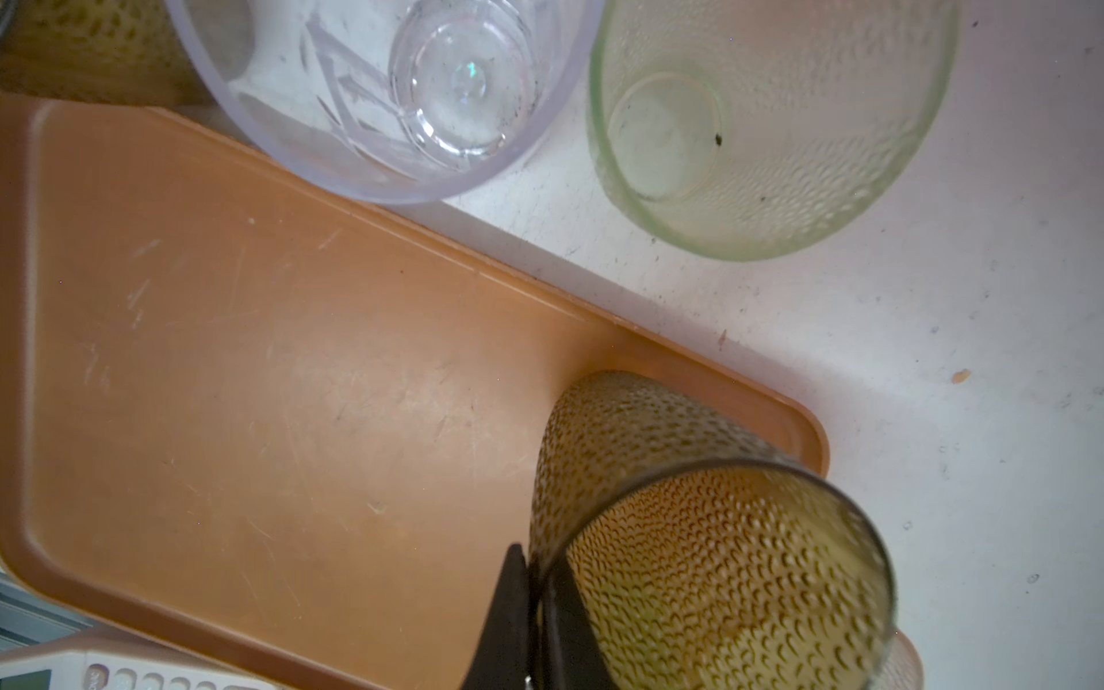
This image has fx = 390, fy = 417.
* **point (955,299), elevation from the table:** 0.0 centimeters.
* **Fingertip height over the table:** 9.5 centimeters.
